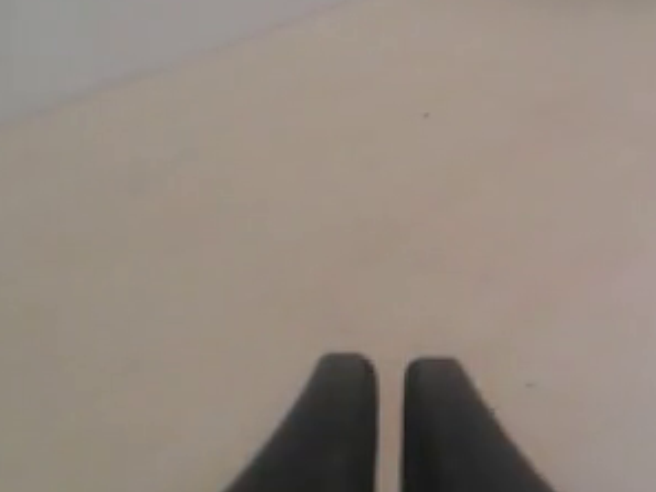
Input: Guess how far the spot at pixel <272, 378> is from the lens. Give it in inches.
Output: Around 17.5 in
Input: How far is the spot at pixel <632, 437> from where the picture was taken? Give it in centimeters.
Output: Around 41.3 cm
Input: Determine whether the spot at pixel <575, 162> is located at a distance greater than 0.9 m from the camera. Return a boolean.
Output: False
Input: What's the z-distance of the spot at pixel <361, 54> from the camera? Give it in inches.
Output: Around 30.4 in
